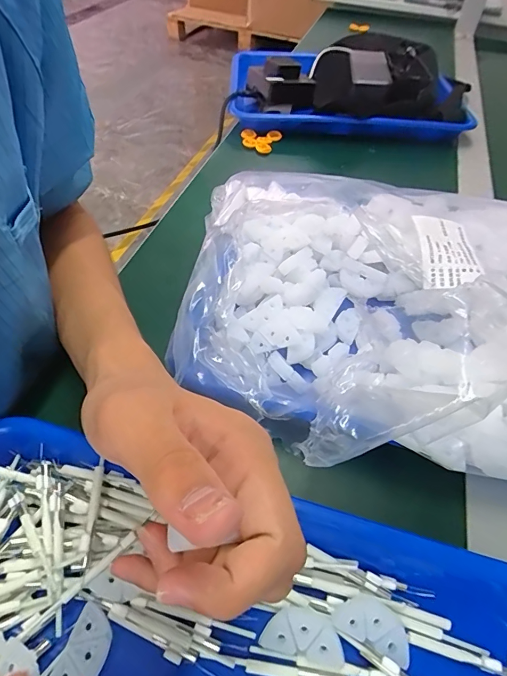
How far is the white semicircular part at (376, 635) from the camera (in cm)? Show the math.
Opposite edges: (331, 611), (409, 658)
Real span ≈ 4.4 cm
Apparent span = √((409 - 331)² + (658 - 611)²) = 91 px
Focal length ≈ 410 px
Distance from the camera = focal length × real span / apparent span = 410 × 4.4 / 91 = 19.8 cm
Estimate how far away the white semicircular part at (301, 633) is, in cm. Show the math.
Opposite edges: (259, 637), (344, 662)
Real span ≈ 4.3 cm
Apparent span = √((344 - 259)² + (662 - 637)²) = 89 px
Distance from the camera = focal length × real span / apparent span = 410 × 4.3 / 89 = 19.8 cm
